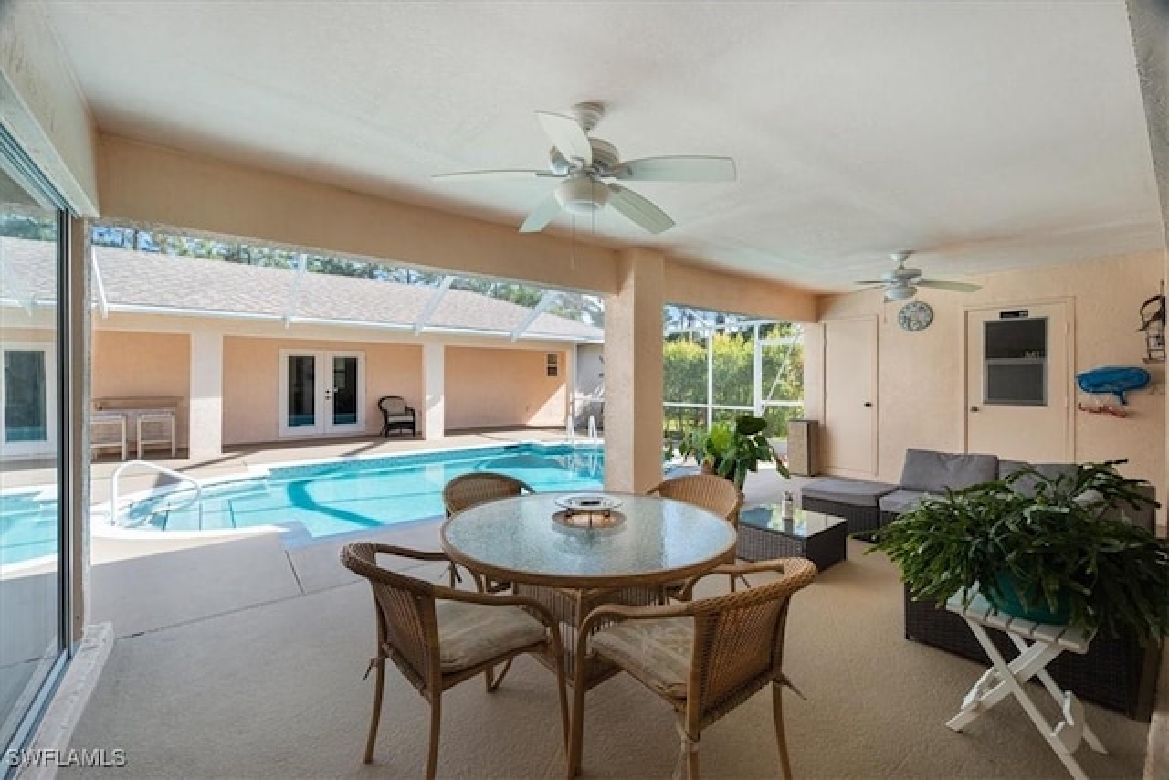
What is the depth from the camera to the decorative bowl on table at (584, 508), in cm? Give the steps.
Opposite edges: (554, 513), (621, 513)
Real size across the view ≈ 31.0 cm
Apparent size = 621 − 554 = 67 px
Focal length ≈ 530 px
Depth = focal length × real size / apparent size = 530 × 31.0 / 67 = 245.2 cm
